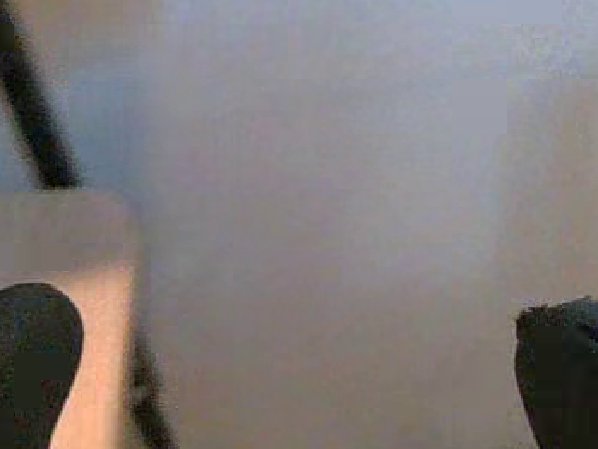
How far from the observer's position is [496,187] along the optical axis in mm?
514

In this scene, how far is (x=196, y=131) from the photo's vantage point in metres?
0.447

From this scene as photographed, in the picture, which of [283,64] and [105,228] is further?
[283,64]

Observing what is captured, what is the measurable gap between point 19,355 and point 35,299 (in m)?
0.017

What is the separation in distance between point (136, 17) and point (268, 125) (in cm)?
10.8

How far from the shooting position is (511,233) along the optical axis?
0.542 metres

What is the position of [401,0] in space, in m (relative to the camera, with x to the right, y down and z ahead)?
(0.059, -0.129, 0.420)

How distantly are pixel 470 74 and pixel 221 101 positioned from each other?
15.7 cm

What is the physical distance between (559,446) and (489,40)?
39.1 centimetres

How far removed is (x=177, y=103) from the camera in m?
0.432

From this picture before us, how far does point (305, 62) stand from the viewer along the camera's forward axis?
1.424 feet

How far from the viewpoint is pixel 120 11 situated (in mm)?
389

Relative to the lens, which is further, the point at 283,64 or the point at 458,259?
the point at 458,259

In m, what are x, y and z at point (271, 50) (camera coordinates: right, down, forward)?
(-0.017, -0.103, 0.425)

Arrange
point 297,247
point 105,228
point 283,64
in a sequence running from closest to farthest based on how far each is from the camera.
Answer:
point 105,228, point 283,64, point 297,247

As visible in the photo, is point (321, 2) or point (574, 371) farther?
point (321, 2)

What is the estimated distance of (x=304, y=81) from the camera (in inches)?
17.37

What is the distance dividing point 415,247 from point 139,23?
26.4cm

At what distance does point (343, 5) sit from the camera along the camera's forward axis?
1.366ft

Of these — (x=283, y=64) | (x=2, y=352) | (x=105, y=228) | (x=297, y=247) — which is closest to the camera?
(x=2, y=352)

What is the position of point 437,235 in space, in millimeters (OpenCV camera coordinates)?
(103, 9, 535)

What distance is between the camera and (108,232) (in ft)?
1.127

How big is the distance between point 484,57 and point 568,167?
4.47 inches
